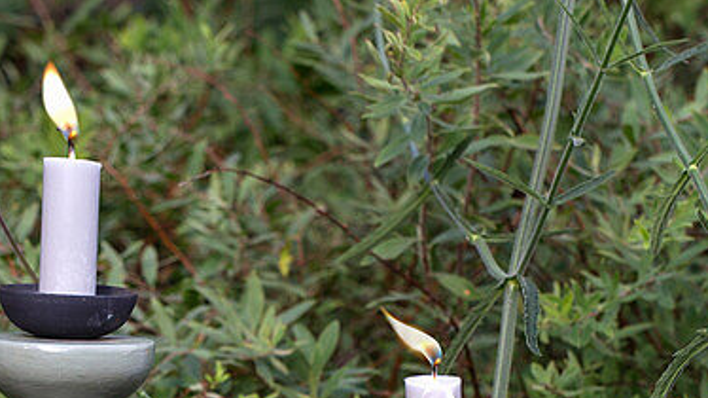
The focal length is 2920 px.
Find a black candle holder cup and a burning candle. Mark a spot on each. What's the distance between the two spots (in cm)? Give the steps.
Black candle holder cup: pixel (67, 311), depth ≈ 110.7 cm
Burning candle: pixel (67, 201), depth ≈ 112.7 cm
Offset across the image ≈ 4.3 cm
Depth offset = 112.7 − 110.7 = 2.0 cm
Distance = √(offset across the image² + depth offset²) = √(4.3² + 2.0²) = 4.7 cm
